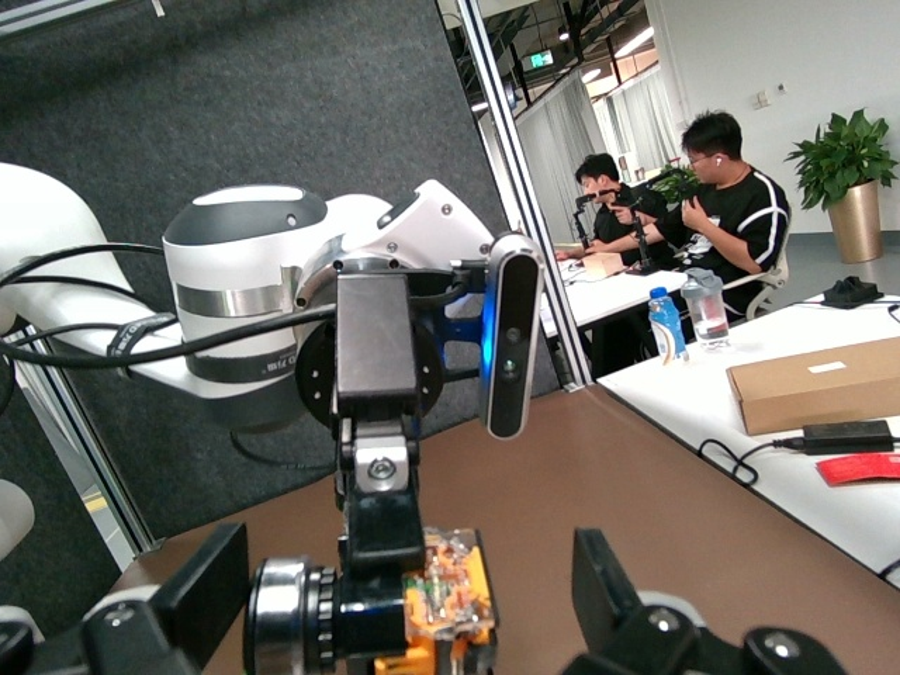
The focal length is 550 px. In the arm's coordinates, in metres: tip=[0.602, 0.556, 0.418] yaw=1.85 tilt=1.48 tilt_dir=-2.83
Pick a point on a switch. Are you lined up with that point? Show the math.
Switch: pixel (446, 599)
Going straight down, the gripper lands at: (420, 544)
Gap right in the picture ≈ 0.004 m
Gap up in the picture ≈ -0.009 m
Picture right, in the arm's axes = (cos(yaw), sin(yaw)) = (cos(1.85), sin(1.85)) = (-0.276, 0.961)
Picture up, in the arm's axes = (-sin(yaw), cos(yaw)) = (-0.961, -0.276)
Move = gap right × picture right + gap up × picture up = 0.004 × (-0.276, 0.961) + (-0.009) × (-0.961, -0.276) = (0.008, 0.006) m
Goal = tip + move = (0.602, 0.556) + (0.008, 0.006) = (0.610, 0.562) m
Length of the move = √(0.008² + 0.006²) = 0.010 m
Lined up (within 0.02 m)? 0.010 < 0.02, so yes
